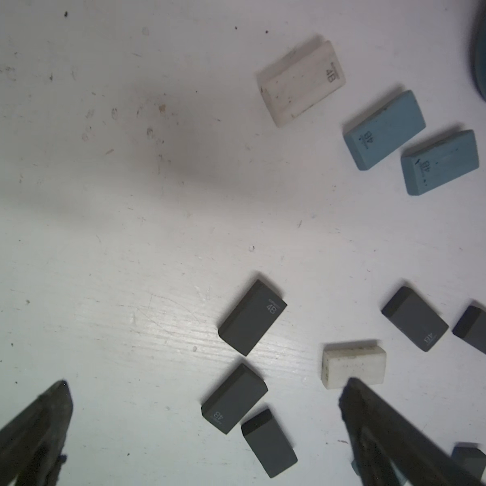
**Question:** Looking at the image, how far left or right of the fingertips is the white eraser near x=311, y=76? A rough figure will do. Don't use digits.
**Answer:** six centimetres right

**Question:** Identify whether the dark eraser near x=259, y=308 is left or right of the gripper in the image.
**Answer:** right

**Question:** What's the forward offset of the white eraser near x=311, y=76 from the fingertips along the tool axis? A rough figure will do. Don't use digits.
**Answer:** twelve centimetres

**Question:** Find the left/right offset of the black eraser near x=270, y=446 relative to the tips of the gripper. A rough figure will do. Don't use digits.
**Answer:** five centimetres right

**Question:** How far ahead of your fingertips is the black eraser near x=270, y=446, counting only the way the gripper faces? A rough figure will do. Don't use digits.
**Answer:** five centimetres

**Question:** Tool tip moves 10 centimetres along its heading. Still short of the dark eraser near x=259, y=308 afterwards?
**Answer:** nope

